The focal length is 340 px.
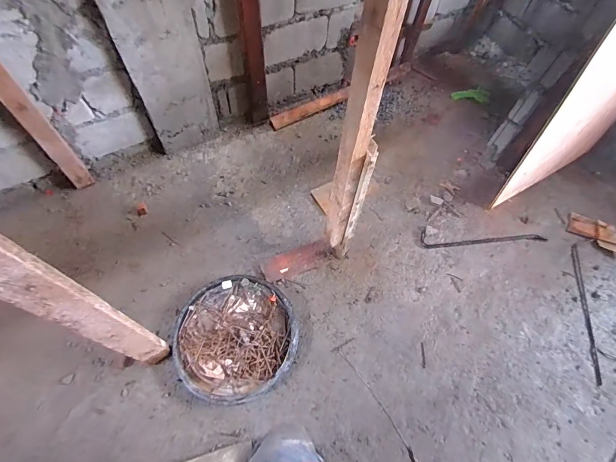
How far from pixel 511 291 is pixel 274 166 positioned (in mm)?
1365

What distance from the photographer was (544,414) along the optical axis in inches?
54.03

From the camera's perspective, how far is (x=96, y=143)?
1717 mm

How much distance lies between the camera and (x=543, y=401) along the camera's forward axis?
1.390 metres

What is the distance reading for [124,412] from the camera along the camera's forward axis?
1.301 metres

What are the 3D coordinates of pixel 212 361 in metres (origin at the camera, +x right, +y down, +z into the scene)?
(-0.372, 0.510, 1.342)

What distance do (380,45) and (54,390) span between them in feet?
5.338

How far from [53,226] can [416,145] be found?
1984 millimetres

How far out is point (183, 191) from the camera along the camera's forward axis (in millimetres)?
1810

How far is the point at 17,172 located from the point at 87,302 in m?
1.276

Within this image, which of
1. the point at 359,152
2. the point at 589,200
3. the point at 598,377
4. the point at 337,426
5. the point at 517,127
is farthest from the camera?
the point at 589,200

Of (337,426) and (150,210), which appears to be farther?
(150,210)

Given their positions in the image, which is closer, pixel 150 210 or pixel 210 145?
pixel 150 210

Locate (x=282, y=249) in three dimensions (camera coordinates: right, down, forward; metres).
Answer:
(-0.121, 0.087, 1.621)

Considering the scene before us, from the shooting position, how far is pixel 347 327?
4.814 ft

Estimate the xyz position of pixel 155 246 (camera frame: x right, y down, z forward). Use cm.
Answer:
(-73.2, 7.3, 164.2)

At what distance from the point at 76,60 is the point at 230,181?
0.815 metres

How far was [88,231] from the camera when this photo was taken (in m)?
1.662

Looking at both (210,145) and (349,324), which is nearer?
(349,324)

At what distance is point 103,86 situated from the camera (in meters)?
1.545

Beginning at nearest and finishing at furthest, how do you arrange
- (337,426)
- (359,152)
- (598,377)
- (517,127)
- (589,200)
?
1. (359,152)
2. (337,426)
3. (598,377)
4. (517,127)
5. (589,200)

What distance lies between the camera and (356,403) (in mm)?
1331

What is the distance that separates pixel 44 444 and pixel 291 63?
2.029 m
